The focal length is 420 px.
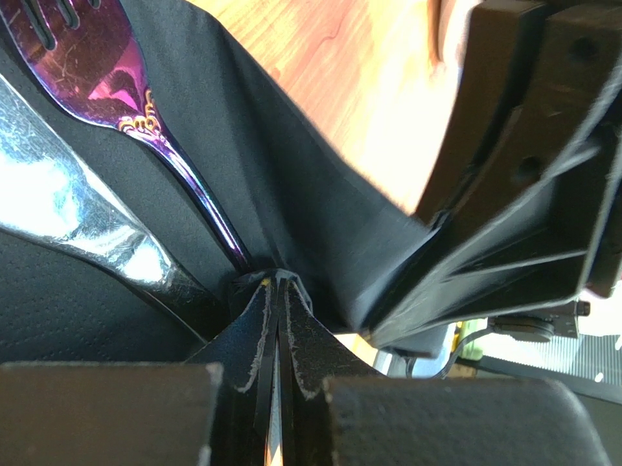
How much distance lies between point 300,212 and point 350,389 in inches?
4.26

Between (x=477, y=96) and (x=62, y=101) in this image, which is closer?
(x=62, y=101)

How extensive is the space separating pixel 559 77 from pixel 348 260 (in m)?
0.079

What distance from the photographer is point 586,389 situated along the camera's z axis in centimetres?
407.8

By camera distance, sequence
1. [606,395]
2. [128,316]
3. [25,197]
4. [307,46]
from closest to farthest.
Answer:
[25,197] → [128,316] → [307,46] → [606,395]

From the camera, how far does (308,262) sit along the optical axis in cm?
14.9

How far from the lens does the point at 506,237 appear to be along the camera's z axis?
0.151 meters

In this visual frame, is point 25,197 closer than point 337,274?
Yes

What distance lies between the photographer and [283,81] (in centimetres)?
15.8

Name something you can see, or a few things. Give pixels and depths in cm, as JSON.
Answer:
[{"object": "purple fork", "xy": [102, 87], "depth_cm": 8.6}]

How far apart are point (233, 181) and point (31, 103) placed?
2.47 inches

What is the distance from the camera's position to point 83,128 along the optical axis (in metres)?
0.083

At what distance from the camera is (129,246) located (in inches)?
3.79

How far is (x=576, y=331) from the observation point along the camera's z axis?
393 millimetres

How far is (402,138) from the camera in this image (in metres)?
0.338

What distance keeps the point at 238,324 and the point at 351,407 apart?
0.235 feet

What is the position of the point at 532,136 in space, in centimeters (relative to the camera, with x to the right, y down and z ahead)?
(6.5, -2.9, 12.9)

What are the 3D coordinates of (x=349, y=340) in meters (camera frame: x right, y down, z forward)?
(0.025, 0.070, 0.277)
